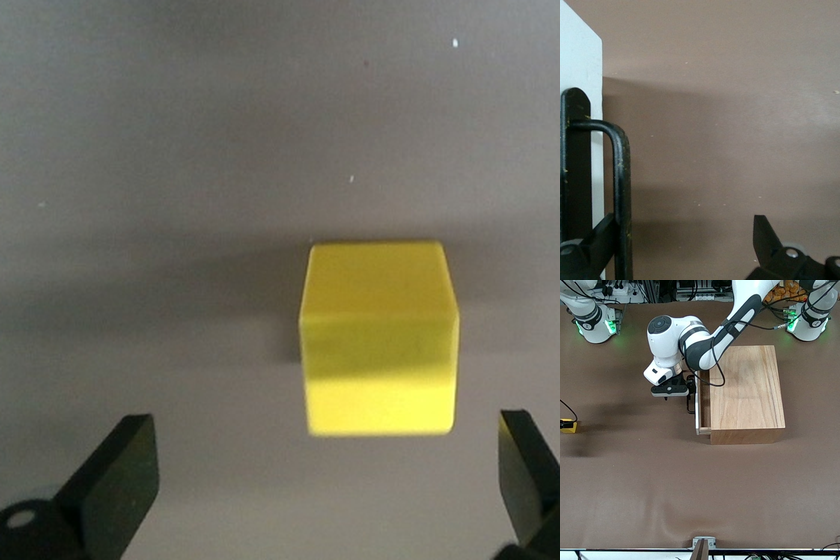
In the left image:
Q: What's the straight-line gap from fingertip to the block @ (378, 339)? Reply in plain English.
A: Measured from the fingertips, the block @ (378, 339) is 3 cm away.
